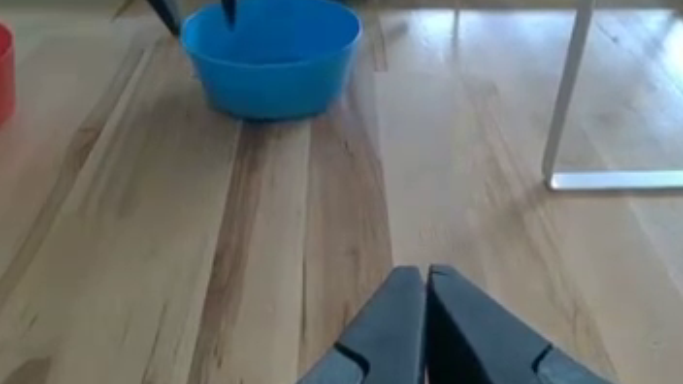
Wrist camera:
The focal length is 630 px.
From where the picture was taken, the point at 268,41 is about 45.4 centimeters away.
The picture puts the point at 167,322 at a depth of 28.2 centimeters.
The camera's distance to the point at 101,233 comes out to 32.9 centimeters.
